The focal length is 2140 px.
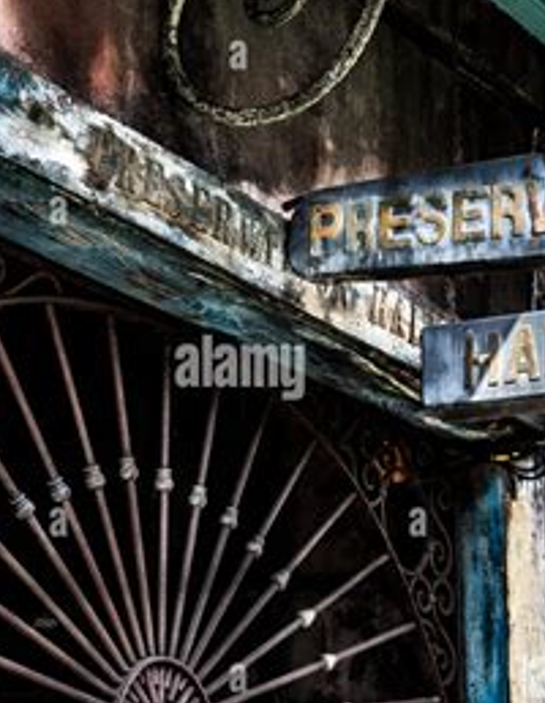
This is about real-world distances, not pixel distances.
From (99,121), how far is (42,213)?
27 centimetres

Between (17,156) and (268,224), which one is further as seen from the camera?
(268,224)

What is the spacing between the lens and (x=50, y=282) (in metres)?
5.20

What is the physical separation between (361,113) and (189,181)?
3.81 feet

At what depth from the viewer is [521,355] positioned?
511 centimetres

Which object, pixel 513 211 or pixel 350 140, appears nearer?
pixel 513 211

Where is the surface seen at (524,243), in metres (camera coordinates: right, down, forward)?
(0.56, -0.24, 4.79)

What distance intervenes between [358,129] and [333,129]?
0.15 m

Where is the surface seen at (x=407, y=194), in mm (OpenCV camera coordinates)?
(311, -361, 4950)

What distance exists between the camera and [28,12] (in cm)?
483

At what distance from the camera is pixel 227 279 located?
5352mm

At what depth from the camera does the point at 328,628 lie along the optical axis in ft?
21.9

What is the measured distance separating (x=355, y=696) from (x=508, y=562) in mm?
639

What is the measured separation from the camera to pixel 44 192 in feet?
15.6

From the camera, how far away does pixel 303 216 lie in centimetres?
514

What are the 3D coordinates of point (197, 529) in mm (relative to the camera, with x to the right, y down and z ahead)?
(-201, 478, 5711)

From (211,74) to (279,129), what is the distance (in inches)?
13.4

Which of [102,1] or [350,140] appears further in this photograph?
[350,140]

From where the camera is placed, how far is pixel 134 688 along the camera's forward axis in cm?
540

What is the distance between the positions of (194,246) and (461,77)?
1.84 metres

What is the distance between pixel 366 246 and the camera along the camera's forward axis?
4.99 meters
